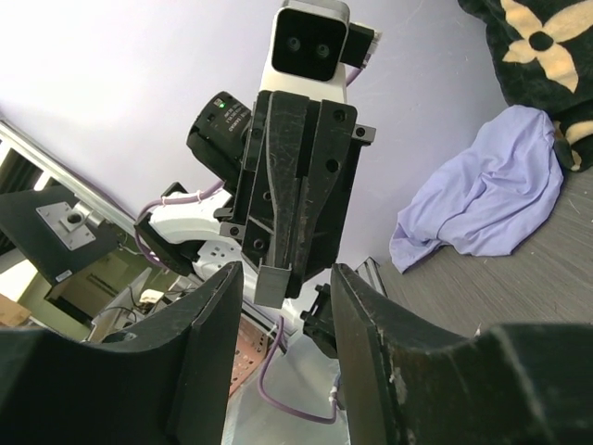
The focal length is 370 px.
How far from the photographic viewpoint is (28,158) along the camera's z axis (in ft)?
2.518

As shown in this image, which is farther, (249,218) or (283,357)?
(283,357)

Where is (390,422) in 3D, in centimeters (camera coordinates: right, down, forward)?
(1.8, 3.5, 6.5)

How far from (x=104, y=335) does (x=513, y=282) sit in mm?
741

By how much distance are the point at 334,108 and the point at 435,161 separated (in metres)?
0.625

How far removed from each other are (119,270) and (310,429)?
4.567m

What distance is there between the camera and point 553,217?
0.480 m

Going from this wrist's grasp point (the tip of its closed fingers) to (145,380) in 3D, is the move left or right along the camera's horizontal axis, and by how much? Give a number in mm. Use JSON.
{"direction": "left", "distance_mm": 18}

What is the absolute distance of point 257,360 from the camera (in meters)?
0.926

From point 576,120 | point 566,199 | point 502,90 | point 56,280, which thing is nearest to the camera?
point 566,199

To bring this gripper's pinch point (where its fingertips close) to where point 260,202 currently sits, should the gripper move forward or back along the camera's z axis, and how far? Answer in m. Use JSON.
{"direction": "forward", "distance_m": 0.072}

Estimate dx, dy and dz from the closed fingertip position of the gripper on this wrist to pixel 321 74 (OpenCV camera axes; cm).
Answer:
(2.1, -11.6, 8.4)

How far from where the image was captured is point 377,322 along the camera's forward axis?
3.31 inches

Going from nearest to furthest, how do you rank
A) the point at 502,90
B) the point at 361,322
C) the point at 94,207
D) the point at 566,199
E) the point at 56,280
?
the point at 361,322
the point at 566,199
the point at 502,90
the point at 56,280
the point at 94,207

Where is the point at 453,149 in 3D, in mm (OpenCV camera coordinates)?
(338, -160, 754)

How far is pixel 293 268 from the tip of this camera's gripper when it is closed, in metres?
0.010

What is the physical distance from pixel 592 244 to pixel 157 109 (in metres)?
0.735

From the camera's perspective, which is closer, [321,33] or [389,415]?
[389,415]

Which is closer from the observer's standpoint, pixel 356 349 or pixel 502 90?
pixel 356 349

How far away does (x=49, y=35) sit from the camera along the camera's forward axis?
68.1 cm

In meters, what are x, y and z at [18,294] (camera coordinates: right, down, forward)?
(-2.715, 0.674, 3.586)

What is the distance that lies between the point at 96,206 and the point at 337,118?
29.53 inches

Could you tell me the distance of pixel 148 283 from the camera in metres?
1.104

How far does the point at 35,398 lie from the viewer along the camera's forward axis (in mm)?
33

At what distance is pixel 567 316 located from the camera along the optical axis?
1.234ft

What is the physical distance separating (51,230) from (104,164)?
18.2 centimetres

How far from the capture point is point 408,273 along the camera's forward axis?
677 millimetres
